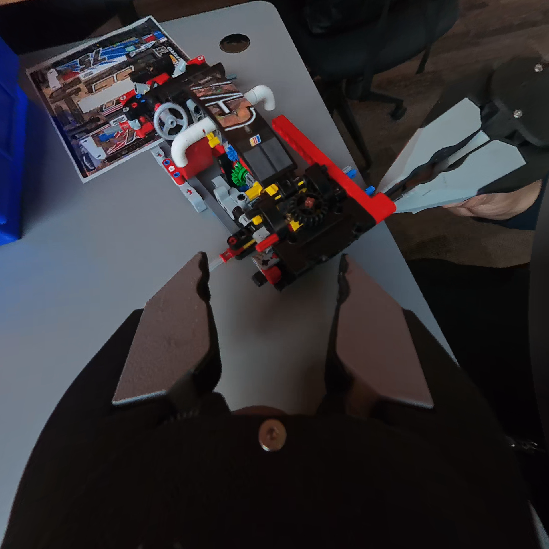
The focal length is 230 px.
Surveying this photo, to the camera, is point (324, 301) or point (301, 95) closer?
point (324, 301)

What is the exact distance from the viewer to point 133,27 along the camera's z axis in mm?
284

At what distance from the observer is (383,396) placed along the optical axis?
61 millimetres

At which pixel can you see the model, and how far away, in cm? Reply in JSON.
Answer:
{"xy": [267, 178], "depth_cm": 12.9}

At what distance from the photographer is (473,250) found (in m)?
0.91

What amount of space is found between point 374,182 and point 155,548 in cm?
116.4

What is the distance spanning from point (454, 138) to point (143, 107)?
24.4cm

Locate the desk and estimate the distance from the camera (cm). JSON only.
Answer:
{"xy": [89, 282], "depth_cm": 17.6}

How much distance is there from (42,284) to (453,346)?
42.3 centimetres

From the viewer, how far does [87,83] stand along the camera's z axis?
0.25 metres

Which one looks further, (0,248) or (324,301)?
(0,248)

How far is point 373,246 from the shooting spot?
173mm

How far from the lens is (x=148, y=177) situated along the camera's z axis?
0.676ft

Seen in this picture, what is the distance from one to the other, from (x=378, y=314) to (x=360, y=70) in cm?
83.3

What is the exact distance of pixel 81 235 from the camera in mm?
190

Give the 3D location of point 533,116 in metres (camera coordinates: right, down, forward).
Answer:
(0.177, -0.108, 0.158)

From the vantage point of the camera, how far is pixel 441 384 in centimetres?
6.4

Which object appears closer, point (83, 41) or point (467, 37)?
point (83, 41)

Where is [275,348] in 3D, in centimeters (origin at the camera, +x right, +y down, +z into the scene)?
(0.1, 4.9, 15.3)
